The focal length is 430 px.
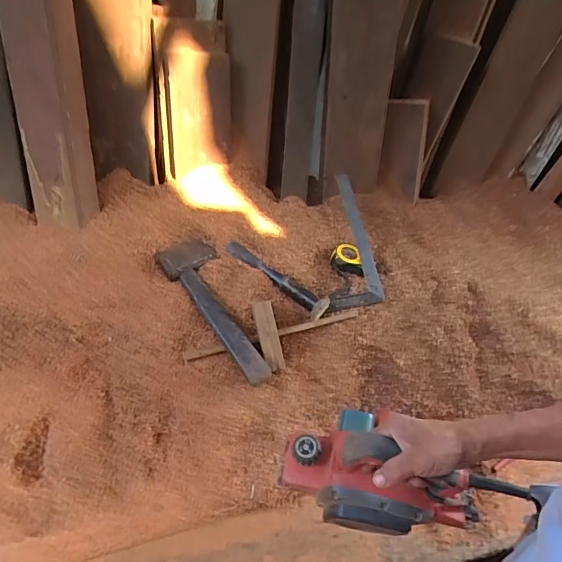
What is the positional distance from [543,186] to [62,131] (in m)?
1.24

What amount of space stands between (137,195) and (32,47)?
12.14 inches

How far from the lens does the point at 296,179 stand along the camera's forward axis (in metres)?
1.15

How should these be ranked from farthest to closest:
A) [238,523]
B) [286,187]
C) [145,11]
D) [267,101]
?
1. [286,187]
2. [267,101]
3. [145,11]
4. [238,523]

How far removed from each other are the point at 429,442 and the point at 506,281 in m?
0.62

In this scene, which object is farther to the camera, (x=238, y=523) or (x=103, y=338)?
(x=103, y=338)

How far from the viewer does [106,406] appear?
796 mm

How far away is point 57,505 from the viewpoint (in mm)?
708

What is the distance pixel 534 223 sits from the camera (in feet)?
3.92

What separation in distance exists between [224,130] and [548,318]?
822 mm

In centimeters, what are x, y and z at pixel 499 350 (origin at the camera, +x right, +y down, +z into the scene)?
(44.0, 14.0, 87.4)

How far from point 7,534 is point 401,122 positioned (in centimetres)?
112.5

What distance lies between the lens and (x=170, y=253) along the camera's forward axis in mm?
861

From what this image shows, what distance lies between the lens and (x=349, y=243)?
3.132ft

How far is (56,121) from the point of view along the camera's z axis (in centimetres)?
75.6

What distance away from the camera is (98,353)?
0.83 metres

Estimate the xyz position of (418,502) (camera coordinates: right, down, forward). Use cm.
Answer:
(18.3, 29.5, 58.0)

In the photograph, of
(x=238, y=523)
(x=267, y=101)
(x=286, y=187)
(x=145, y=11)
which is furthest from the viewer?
(x=286, y=187)

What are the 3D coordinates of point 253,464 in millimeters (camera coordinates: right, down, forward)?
(-47, 317, 749)

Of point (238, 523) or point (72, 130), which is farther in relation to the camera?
point (72, 130)

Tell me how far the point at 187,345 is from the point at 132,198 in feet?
1.11

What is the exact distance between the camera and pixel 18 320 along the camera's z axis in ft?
2.68

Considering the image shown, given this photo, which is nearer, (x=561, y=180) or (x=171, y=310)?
(x=171, y=310)
